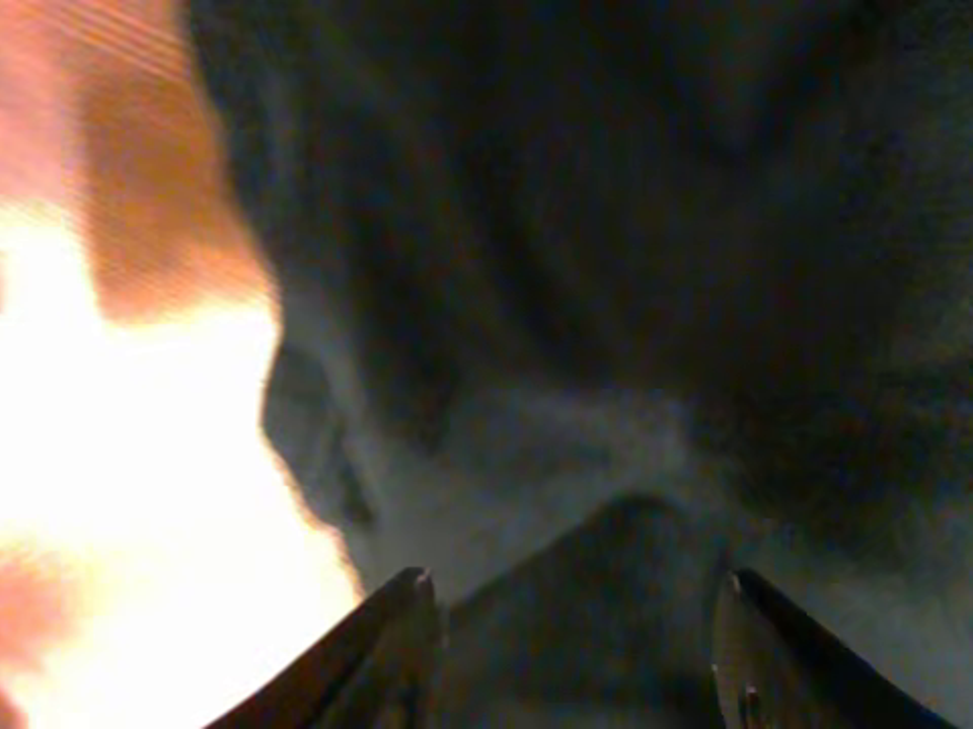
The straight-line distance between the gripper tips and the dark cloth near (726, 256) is 0.065 m.
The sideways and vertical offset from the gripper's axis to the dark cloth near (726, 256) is 0.027 m right and 0.039 m up.
